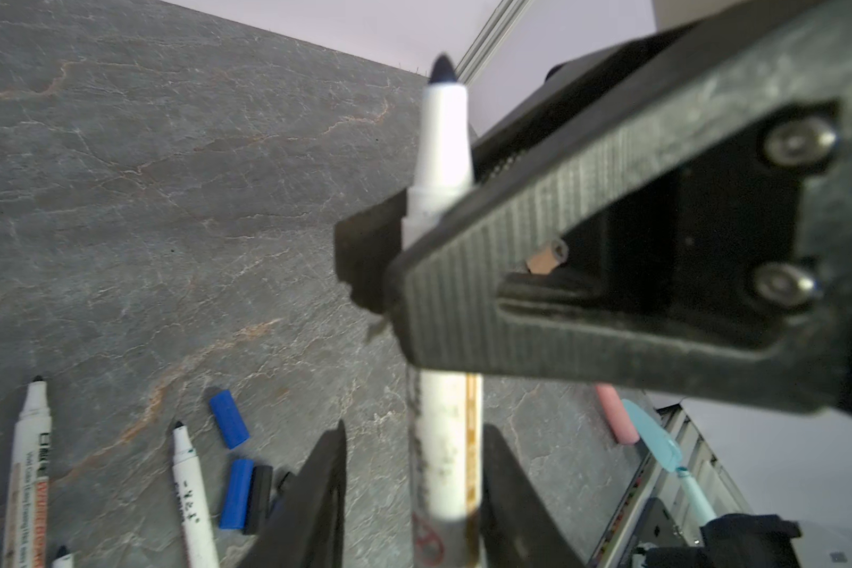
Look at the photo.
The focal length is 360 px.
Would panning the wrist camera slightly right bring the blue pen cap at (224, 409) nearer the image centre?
No
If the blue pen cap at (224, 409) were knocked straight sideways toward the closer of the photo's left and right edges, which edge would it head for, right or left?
Left
